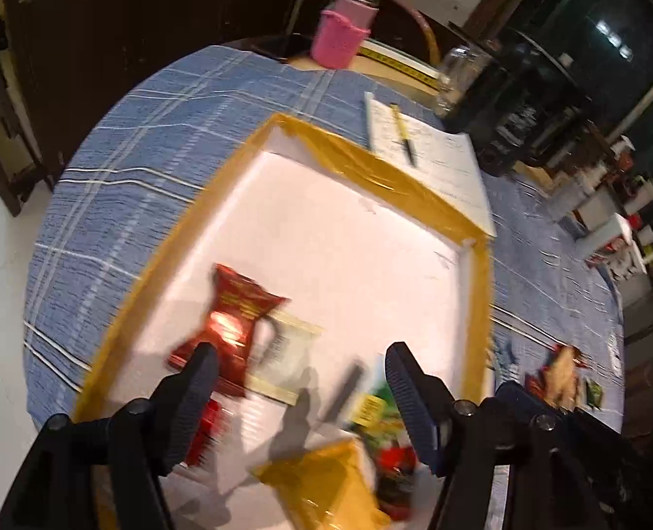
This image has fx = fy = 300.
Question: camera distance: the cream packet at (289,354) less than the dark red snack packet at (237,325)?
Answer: No.

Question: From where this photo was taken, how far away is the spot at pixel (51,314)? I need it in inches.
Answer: 5.8 inches.

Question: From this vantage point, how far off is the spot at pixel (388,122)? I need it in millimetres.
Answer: 359 millimetres.

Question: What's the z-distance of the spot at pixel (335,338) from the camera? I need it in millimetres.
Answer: 201 millimetres.

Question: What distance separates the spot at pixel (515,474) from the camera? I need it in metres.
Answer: 0.051 metres.

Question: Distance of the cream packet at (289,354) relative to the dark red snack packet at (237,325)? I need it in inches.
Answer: 1.7 inches.

